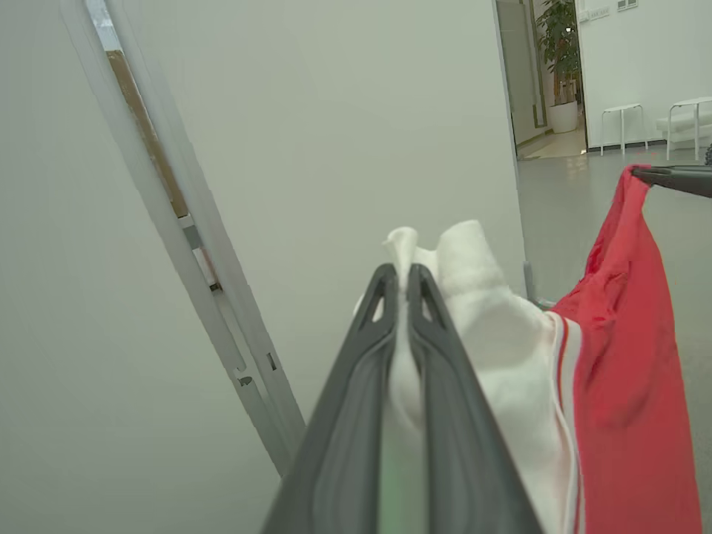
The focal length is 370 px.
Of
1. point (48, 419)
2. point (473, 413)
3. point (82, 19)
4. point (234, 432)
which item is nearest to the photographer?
point (473, 413)

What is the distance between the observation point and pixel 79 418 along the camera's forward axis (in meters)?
0.514

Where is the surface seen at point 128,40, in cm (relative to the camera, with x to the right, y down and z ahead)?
(-29.4, -29.4, 47.4)

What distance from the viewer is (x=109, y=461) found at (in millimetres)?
540

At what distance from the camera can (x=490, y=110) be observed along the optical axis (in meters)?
1.041

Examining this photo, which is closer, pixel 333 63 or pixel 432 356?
pixel 432 356

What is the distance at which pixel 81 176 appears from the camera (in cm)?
49.2

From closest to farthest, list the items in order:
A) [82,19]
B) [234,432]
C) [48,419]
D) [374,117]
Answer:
[82,19] < [48,419] < [234,432] < [374,117]

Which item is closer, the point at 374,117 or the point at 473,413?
the point at 473,413

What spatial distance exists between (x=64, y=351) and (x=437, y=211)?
773 millimetres

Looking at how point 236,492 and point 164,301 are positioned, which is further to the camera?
point 236,492

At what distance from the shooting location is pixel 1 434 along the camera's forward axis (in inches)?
18.27

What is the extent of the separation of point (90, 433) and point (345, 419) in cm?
62.0

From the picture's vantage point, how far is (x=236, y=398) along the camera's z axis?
2.132 ft

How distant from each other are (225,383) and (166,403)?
90 millimetres

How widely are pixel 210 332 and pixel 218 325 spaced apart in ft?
0.051

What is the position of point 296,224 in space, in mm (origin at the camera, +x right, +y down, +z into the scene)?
(-108, -79, 677)

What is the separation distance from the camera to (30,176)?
461mm

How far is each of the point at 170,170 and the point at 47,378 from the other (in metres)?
0.315

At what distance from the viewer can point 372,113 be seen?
2.496 feet

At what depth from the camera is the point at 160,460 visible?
1.914 feet

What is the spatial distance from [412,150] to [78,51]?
62.0cm

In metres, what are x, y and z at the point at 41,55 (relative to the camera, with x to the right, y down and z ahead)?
(-0.372, -0.250, 0.434)
